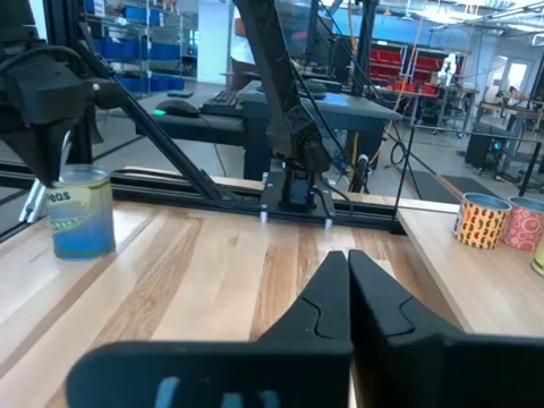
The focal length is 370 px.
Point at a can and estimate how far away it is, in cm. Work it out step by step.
Location: (79, 205)
Endpoints: (77, 165), (83, 259)
Apparent size = sqrt((83 - 77)^2 + (259 - 165)^2) = 94 px
Real size ≈ 11.2 cm
Depth = focal length * real size / apparent size = 370 * 11.2 / 94 = 44.1 cm
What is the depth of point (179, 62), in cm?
414.3
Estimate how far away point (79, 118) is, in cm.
35.0
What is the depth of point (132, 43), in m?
4.054
